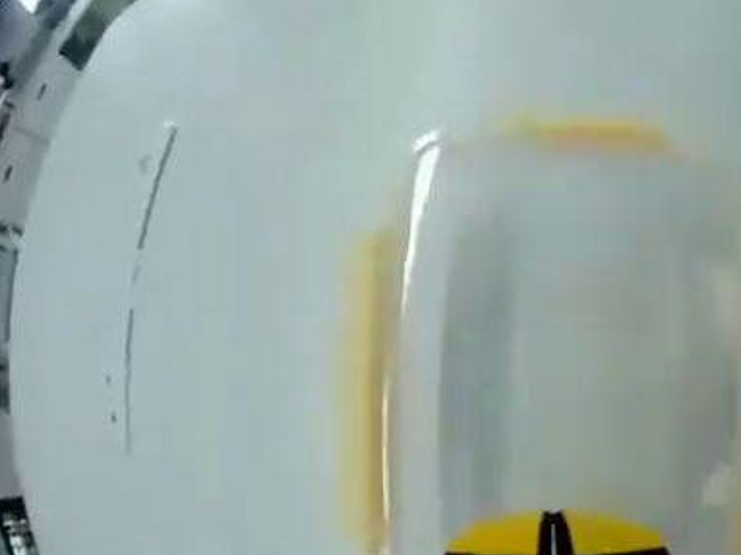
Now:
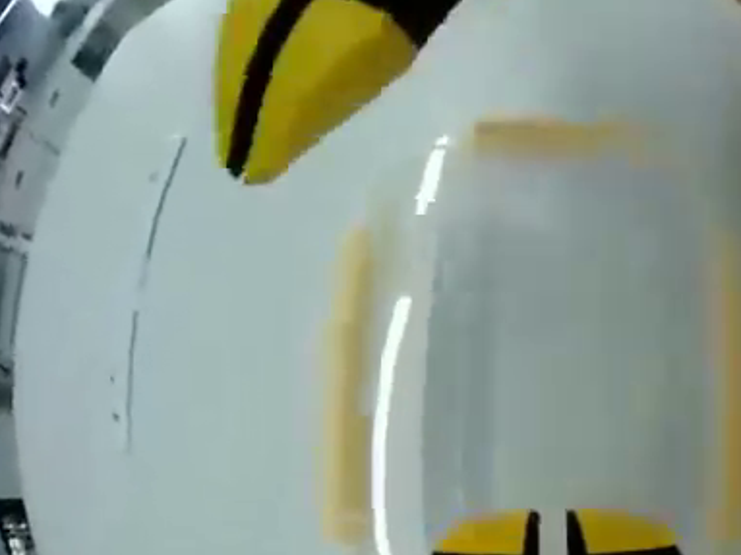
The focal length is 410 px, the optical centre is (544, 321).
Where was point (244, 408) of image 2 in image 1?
[257, 409]
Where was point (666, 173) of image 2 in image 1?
[684, 171]
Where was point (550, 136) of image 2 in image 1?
[568, 131]
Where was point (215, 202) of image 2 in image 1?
[212, 193]
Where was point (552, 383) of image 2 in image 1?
[571, 384]
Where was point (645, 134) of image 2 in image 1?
[663, 131]
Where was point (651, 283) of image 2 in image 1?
[669, 283]
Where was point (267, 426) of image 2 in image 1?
[282, 427]
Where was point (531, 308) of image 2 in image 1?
[550, 308]
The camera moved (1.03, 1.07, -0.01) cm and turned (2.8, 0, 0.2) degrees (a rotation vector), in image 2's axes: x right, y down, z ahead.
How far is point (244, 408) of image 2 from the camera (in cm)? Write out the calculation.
Match in image 1: (257, 409)
Lens distortion: too large to triangulate
Estimated depth ≈ 20.6 cm
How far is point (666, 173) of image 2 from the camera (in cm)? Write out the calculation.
Match in image 1: (684, 171)
Lens distortion: too large to triangulate
Estimated depth ≈ 22.9 cm
